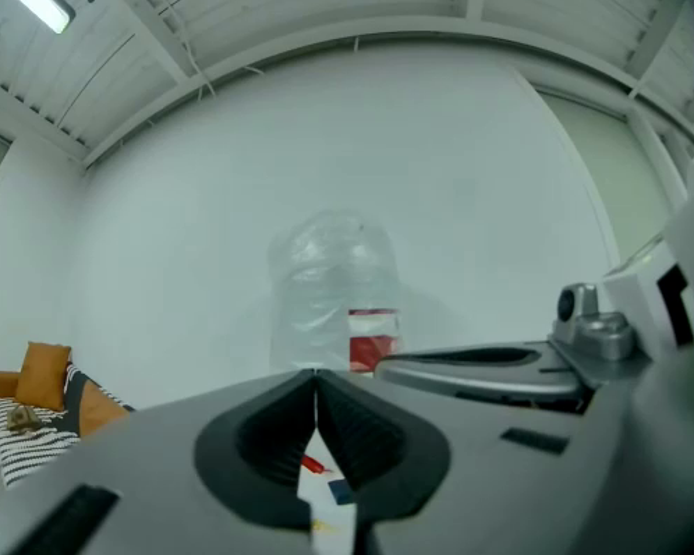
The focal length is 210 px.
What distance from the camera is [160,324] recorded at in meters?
0.681

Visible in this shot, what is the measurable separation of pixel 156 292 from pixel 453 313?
1156 mm

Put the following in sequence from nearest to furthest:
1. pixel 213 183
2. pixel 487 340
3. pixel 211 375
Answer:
pixel 487 340
pixel 211 375
pixel 213 183

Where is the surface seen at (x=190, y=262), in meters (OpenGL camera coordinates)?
(-0.641, 0.055, -0.721)

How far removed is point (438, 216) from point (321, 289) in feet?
1.653

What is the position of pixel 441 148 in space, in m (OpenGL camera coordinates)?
(0.369, 0.481, -0.697)

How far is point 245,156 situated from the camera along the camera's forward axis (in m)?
0.805

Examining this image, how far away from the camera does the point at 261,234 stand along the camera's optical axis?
0.703 metres

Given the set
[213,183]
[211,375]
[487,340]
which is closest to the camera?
[487,340]

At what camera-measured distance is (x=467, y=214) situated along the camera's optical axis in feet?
2.083

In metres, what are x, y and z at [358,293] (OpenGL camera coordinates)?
(0.019, -0.026, -0.337)

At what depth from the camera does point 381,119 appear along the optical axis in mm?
757

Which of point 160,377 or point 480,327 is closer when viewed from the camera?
point 480,327

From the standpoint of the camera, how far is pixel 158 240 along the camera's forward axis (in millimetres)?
779

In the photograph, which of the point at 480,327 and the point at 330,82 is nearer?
the point at 480,327

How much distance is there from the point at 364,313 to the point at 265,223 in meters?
0.559

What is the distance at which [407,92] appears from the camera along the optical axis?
781 mm

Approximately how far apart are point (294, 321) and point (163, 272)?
0.837 metres

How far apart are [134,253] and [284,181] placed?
93.1 centimetres

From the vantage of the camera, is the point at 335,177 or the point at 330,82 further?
the point at 330,82

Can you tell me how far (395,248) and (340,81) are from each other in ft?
3.192

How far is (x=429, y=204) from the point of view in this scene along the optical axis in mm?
655

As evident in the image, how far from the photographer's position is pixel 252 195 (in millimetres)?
748
